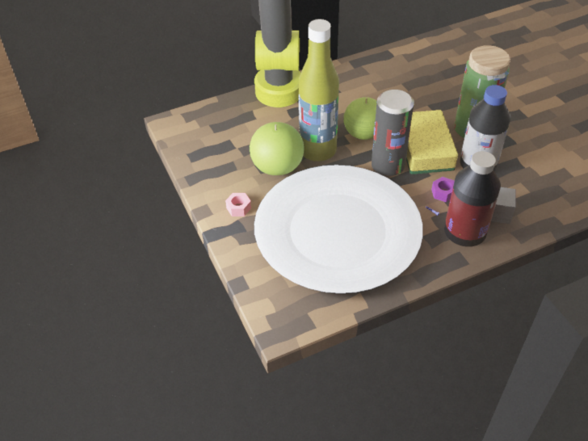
Say the depth of the sponge at 430,144.
1) 43.4 inches
2) 88.4 inches
1
What's the z-distance of the nut at 440,192 from the camera?
1) 25.9 inches
2) 16.1 inches
3) 41.7 inches
3
Not the pixel distance, the real one: how far is the nut at 440,192 from the sponge at 430,144?
1) 3.5 inches
2) 7.5 inches
1
Which of the point at 254,335 and the point at 287,130 is at the greater distance from the camera?
1) the point at 254,335
2) the point at 287,130
2
ok so the point at 480,40 and the point at 504,75, which one is further away from the camera in this shot
1) the point at 480,40
2) the point at 504,75
1
How far from the camera would you say the bottle at 472,201 is?
1) 11.8 inches
2) 6.7 inches
3) 20.9 inches
4) 37.1 inches
4
What distance separates the point at 470,170 from the camera?
1) 68.9 inches
2) 36.8 inches
3) 129.1 inches
4) 241.9 inches
2
Looking at this photo, what's the depth of the point at 463,179?
1) 69.2 inches
2) 10.7 inches
3) 19.9 inches
4) 37.1 inches
4
